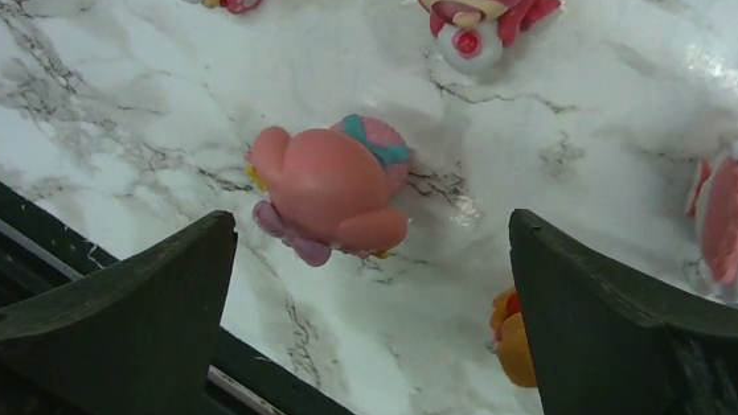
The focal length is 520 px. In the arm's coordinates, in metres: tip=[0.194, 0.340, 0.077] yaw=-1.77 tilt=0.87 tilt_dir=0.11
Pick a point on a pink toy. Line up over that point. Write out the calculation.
Pink toy: pixel (327, 188)
Spot straight below the gripper: (399, 210)
Error right in the picture ≈ -0.017 m
Error up in the picture ≈ 0.009 m
Picture right, in the arm's axes = (cos(yaw), sin(yaw)) = (cos(-1.77), sin(-1.77)) = (-0.198, -0.980)
Picture up, in the arm's axes = (-sin(yaw), cos(yaw)) = (0.980, -0.198)
Move = error right · picture right + error up · picture up = -0.017 · (-0.198, -0.980) + 0.009 · (0.980, -0.198) = (0.012, 0.015) m
Goal = tip + move = (0.194, 0.340) + (0.012, 0.015) = (0.206, 0.355) m
Length of the move = √(0.012² + 0.015²) = 0.019 m
Already lined up (within 0.02 m)? 0.019 < 0.02, so yes
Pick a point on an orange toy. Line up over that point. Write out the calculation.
Orange toy: pixel (513, 340)
Spot straight below the gripper: (399, 210)
Error right in the picture ≈ 0.038 m
Error up in the picture ≈ -0.039 m
Picture right, in the arm's axes = (cos(yaw), sin(yaw)) = (cos(-1.77), sin(-1.77)) = (-0.198, -0.980)
Picture up, in the arm's axes = (-sin(yaw), cos(yaw)) = (0.980, -0.198)
Move = error right · picture right + error up · picture up = 0.038 · (-0.198, -0.980) + (-0.039) · (0.980, -0.198) = (-0.046, -0.030) m
Goal = tip + move = (0.194, 0.340) + (-0.046, -0.030) = (0.148, 0.310) m
Length of the move = √((-0.046)² + (-0.030)²) = 0.055 m
Already lined up (within 0.02 m)? 0.055 ≥ 0.02, so no
